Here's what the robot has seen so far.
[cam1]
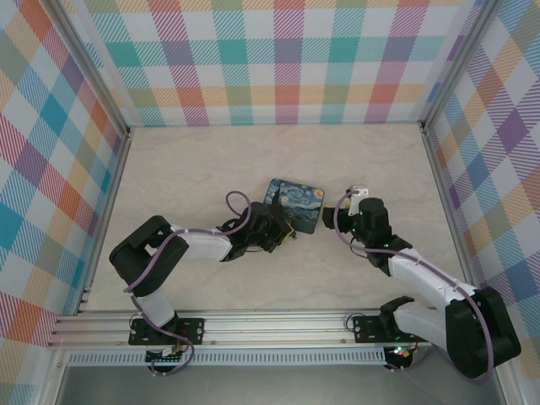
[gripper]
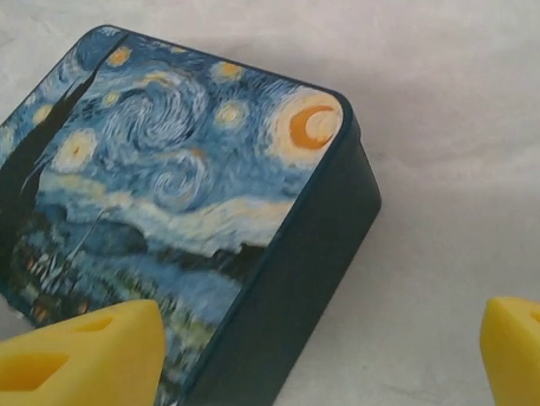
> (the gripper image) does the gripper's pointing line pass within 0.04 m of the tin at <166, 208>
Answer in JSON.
{"answer": false}
